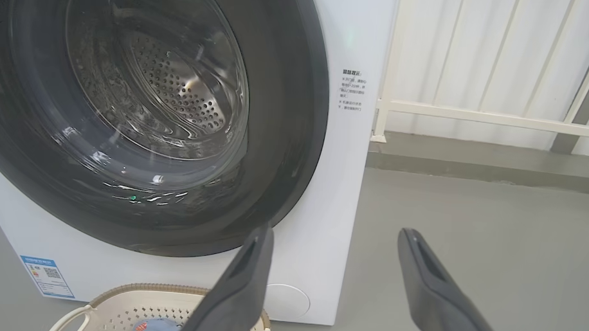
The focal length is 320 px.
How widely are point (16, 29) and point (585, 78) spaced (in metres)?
1.51

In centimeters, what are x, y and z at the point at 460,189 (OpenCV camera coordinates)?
(54.0, 7.8, 99.8)

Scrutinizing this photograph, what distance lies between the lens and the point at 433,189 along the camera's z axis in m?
0.99

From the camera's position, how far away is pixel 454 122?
1.22 metres

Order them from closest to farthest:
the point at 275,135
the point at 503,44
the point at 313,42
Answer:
the point at 313,42 → the point at 275,135 → the point at 503,44

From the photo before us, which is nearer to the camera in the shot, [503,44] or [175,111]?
[175,111]

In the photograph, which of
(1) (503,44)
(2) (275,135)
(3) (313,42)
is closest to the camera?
(3) (313,42)

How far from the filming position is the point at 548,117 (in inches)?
44.61

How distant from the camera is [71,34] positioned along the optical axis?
0.42 meters

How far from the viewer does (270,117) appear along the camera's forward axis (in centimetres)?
34.9

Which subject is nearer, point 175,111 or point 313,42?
point 313,42

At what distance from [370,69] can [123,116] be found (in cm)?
34.3

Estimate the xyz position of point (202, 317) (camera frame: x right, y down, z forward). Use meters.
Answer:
(-0.020, 0.034, 0.070)

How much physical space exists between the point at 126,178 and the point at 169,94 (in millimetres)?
132

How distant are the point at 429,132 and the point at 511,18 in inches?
18.37

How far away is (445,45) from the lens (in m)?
1.07

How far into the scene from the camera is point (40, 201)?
44.9 centimetres

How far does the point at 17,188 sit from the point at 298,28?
0.43 m

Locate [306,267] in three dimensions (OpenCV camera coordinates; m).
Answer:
(0.018, 0.162, 0.496)

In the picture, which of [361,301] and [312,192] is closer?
[312,192]

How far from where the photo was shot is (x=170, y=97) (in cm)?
44.8

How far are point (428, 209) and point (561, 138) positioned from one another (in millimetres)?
772

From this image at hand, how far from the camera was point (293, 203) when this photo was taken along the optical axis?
378mm
